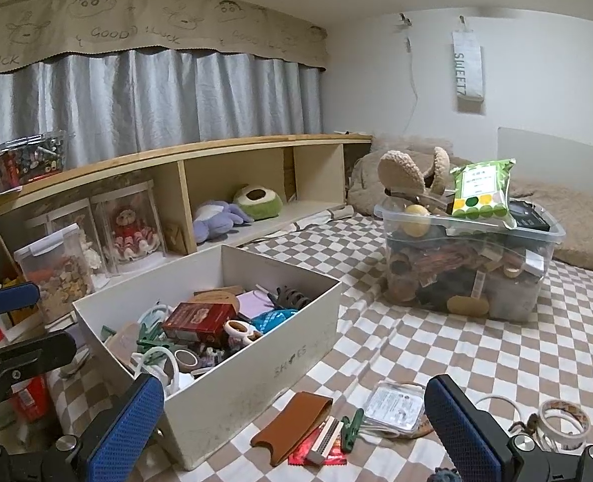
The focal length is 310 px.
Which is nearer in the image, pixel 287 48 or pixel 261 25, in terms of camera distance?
pixel 261 25

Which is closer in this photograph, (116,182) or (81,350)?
(81,350)

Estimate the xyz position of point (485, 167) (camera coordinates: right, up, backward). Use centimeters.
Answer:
(35.7, 15.2, -50.1)

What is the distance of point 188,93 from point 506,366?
118.9cm

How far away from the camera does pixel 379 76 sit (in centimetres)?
130.6

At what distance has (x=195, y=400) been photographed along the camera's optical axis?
0.790 feet

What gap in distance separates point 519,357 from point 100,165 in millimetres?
862

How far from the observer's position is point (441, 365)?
16.02 inches

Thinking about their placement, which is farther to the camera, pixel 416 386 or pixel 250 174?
pixel 250 174

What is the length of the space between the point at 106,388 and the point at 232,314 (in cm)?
22.6

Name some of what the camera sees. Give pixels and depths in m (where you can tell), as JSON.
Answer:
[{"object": "red packet", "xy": [335, 457], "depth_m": 0.272}, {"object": "brown leather sleeve", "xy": [290, 426], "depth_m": 0.300}, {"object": "clear plastic pouch", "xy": [393, 406]}, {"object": "white cardboard shoe box", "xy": [242, 373], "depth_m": 0.291}, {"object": "tape roll", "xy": [563, 423]}, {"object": "green clip", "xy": [350, 429], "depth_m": 0.294}]

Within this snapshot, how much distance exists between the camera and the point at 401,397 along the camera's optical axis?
0.34 m

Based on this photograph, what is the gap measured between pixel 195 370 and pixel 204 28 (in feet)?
3.84

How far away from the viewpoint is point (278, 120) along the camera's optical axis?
4.326ft

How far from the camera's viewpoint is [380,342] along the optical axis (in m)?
0.48

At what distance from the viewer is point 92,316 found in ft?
1.25

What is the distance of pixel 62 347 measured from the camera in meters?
0.12

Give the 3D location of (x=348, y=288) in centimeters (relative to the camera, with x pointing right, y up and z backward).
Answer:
(11.3, -10.3, -66.4)
